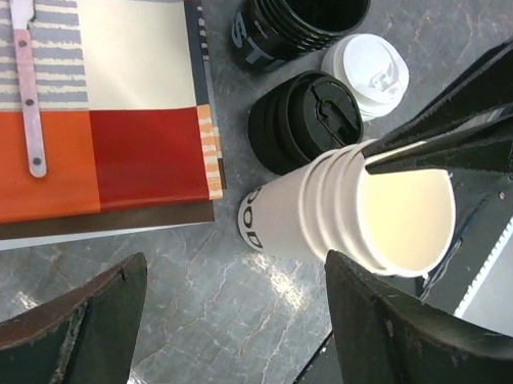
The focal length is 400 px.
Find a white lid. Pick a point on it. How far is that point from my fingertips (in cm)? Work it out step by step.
Where the fingertips would meet: at (234, 259), depth ≈ 14.9 cm
White lid: at (377, 73), depth ≈ 41.0 cm
Forward = object depth - fingertip depth = 41.0 - 14.9 = 26.1 cm
Right of the fingertips ≈ 14.4 cm
Down from the fingertips ≈ -15.9 cm
Distance = √(forward² + right² + down²) = √(26.1² + 14.4² + (-15.9)²) = 33.8 cm
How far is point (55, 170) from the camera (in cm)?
31.7
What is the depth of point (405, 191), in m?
0.245
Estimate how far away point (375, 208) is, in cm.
25.3
